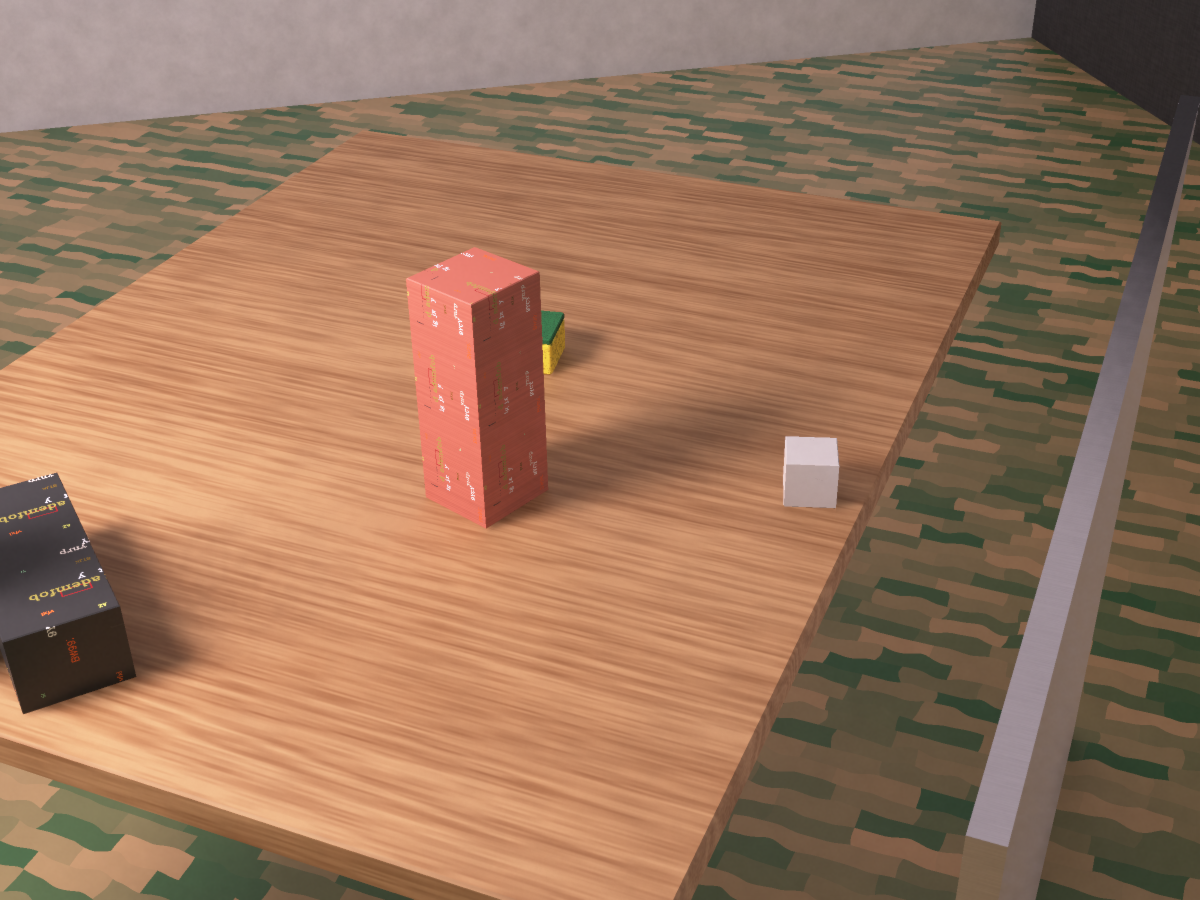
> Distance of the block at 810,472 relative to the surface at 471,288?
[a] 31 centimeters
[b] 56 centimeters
a
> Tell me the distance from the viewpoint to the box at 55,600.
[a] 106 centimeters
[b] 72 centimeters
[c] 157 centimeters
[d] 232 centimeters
a
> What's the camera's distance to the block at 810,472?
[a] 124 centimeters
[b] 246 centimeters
a
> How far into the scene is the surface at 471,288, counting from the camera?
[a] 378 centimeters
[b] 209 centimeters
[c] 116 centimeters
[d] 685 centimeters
c
